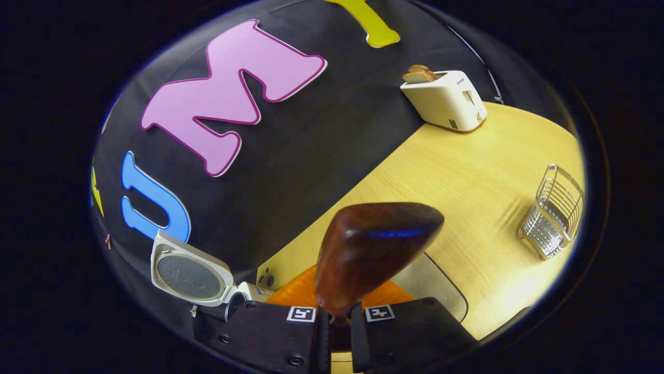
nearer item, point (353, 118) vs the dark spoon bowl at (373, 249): the dark spoon bowl at (373, 249)
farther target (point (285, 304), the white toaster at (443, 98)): the white toaster at (443, 98)
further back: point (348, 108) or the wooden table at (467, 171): point (348, 108)
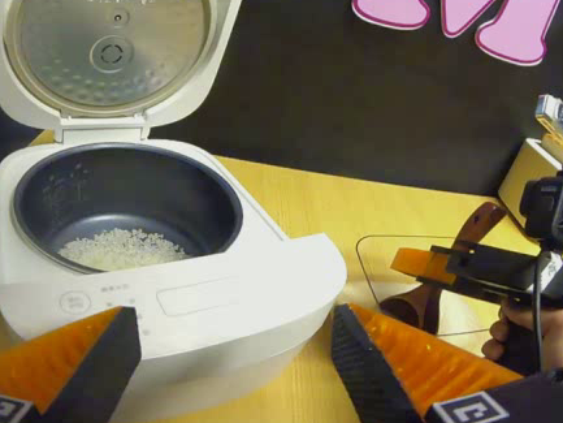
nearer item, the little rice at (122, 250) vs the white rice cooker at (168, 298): the white rice cooker
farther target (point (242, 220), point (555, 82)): point (555, 82)
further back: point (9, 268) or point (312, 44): point (312, 44)
